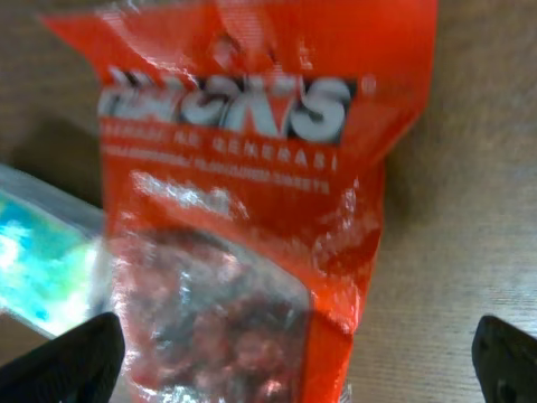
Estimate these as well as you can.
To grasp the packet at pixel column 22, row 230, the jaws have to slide left.
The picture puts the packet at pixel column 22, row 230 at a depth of 0.137m.
